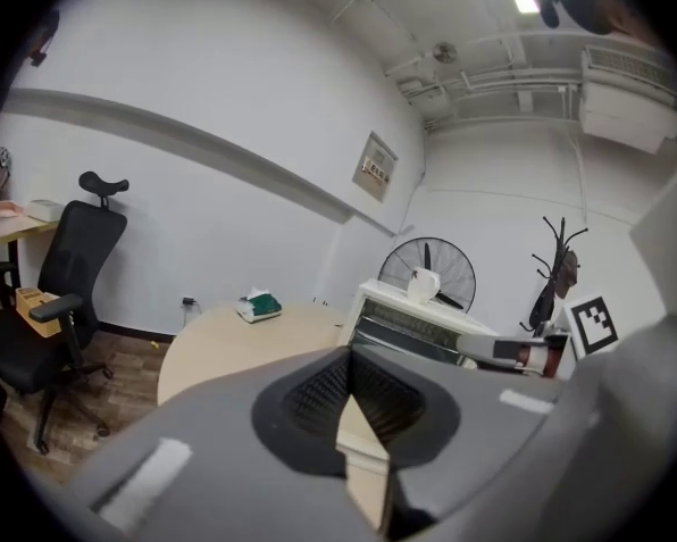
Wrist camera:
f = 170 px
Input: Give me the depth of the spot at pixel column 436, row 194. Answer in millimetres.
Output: 1595mm.
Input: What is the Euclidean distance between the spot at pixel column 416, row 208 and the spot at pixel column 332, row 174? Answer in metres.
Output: 1.079m.
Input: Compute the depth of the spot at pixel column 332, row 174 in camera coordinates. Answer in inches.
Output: 46.3in.
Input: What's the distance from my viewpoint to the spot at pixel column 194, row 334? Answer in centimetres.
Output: 37.0cm.
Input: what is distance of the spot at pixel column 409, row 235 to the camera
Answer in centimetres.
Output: 175.3cm.
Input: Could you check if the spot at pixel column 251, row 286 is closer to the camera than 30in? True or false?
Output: False.
